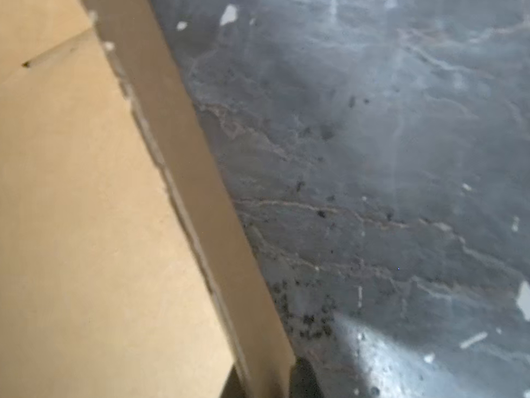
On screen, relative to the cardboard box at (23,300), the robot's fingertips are lower.
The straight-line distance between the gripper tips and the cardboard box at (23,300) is 11.1 centimeters.
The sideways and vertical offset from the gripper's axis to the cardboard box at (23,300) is 9.7 centimeters left and 2.2 centimeters down.
